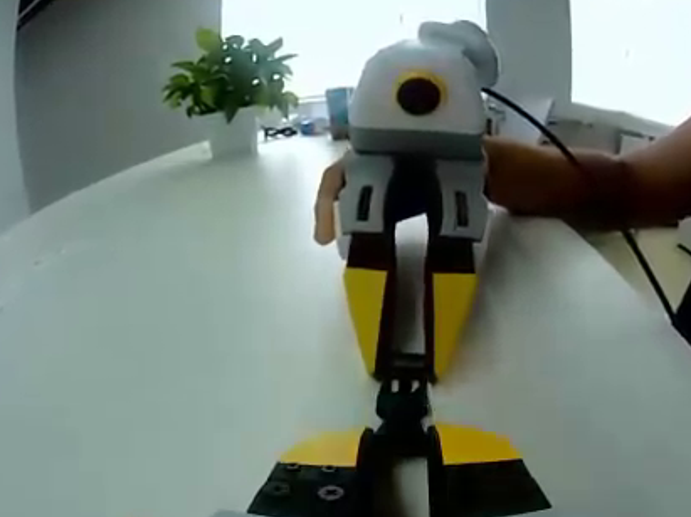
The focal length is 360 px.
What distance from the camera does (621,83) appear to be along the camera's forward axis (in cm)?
173.9

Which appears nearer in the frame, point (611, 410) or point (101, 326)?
point (611, 410)

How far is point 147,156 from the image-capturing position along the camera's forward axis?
2311 mm

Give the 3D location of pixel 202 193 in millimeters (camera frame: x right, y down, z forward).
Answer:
(-221, -98, 509)

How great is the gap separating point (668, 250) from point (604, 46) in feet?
5.097

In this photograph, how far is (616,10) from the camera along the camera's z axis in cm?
151.0

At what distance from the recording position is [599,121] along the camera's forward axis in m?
1.866

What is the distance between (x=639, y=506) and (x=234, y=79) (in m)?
0.960

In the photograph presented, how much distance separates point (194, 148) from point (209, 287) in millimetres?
1210

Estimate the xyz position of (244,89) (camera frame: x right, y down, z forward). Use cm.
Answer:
(-26.0, -41.3, 78.7)

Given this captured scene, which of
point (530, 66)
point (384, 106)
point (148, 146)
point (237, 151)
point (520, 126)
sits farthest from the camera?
point (148, 146)

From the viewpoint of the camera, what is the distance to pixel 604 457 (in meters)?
0.089

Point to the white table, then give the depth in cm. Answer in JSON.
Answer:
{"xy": [123, 328], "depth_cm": 19.8}

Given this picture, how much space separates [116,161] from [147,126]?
41.0cm

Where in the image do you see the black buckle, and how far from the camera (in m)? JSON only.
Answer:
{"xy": [402, 395], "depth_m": 0.130}

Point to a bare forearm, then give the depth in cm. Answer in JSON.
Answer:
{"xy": [619, 175], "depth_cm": 27.4}

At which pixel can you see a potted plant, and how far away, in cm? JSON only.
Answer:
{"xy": [232, 84], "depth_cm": 76.7}

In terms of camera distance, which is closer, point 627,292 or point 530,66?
point 627,292

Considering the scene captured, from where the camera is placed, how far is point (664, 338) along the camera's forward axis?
0.136 m

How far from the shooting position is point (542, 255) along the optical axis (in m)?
0.240

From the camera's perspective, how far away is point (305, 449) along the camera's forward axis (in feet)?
0.295
